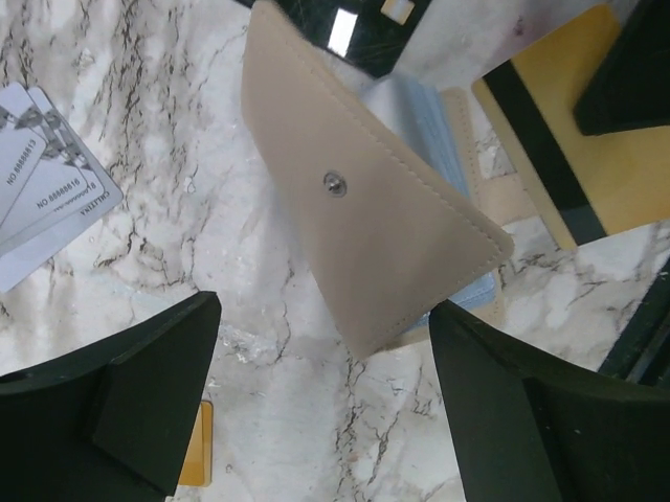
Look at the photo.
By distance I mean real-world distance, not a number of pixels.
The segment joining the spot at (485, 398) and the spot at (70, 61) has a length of 21 cm.
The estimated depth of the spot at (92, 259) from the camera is 20 cm.
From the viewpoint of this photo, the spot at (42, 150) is 19 cm away.
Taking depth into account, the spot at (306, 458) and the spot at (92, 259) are 15 cm apart.
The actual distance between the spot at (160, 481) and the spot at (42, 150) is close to 16 cm.
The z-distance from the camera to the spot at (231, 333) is 20 cm.
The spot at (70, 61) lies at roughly 18 cm from the camera.
